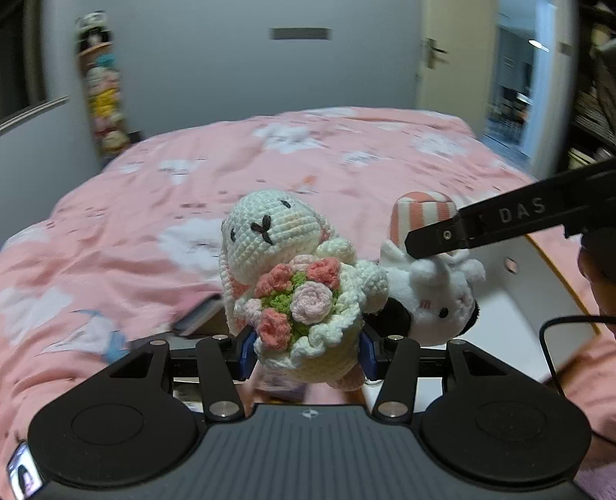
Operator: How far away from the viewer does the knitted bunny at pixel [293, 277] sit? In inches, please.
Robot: 4.9 inches
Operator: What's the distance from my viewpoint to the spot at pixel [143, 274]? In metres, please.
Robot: 0.407 metres
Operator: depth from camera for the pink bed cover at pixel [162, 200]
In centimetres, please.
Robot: 57.9 centimetres
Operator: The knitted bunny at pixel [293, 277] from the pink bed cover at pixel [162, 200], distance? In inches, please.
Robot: 22.5 inches
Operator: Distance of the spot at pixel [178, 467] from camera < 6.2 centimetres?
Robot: Yes
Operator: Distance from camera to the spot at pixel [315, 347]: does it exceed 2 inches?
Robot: Yes
